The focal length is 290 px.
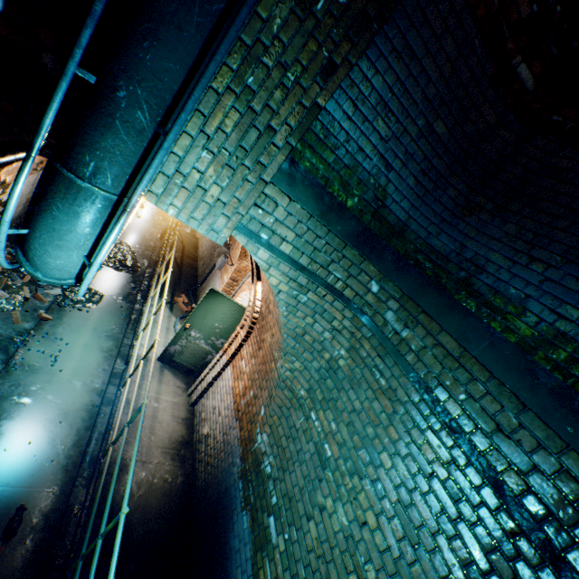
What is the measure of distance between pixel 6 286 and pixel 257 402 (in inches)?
231

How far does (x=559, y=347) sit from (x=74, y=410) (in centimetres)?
694

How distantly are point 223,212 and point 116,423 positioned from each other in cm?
387

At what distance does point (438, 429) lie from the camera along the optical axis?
2.35 meters

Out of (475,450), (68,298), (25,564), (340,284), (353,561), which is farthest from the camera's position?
(68,298)

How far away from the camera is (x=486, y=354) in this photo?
2.32 meters

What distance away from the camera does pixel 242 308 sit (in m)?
5.83

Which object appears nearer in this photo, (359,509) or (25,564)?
(359,509)

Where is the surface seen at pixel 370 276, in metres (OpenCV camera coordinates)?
(0.91, -0.15, 3.24)

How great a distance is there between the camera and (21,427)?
182 inches

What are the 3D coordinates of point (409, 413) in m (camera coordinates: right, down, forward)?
(1.07, 1.11, 2.58)

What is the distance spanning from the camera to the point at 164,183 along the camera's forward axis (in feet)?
7.36

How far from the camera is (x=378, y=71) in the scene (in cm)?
230

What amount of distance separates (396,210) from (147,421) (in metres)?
5.12

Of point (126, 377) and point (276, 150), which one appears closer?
point (276, 150)

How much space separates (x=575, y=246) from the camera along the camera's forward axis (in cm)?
220

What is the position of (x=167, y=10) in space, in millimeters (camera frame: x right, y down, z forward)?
(-587, -1345, 1396)

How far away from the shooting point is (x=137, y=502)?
400 cm

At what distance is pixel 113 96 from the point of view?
1.52m

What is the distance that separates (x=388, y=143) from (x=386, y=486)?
2995mm

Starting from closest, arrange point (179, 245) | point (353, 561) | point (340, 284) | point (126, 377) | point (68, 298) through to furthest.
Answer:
point (353, 561) → point (340, 284) → point (126, 377) → point (68, 298) → point (179, 245)

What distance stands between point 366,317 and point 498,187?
1788mm

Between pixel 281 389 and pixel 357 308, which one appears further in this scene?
pixel 281 389
